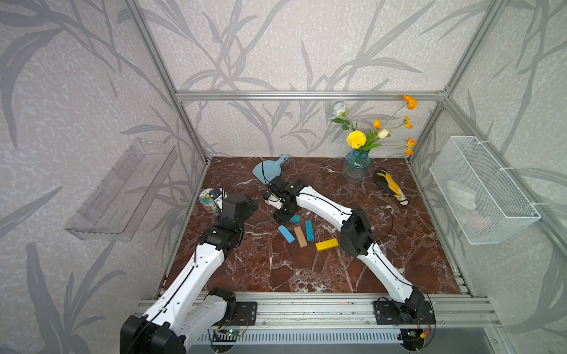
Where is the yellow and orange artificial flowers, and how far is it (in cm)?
(362, 135), 89.2 cm
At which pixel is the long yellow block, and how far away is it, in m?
(321, 245), 0.911 m
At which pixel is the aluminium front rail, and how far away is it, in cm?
(315, 311), 76.7 cm
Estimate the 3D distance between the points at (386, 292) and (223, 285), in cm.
57.6
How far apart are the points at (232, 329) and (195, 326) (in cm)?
27.3
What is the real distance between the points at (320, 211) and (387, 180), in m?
0.56
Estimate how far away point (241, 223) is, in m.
0.65
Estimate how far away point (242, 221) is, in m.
0.66
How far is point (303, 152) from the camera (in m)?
1.25
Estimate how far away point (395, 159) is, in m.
1.25
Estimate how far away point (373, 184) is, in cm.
112.2
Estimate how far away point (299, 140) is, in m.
1.19
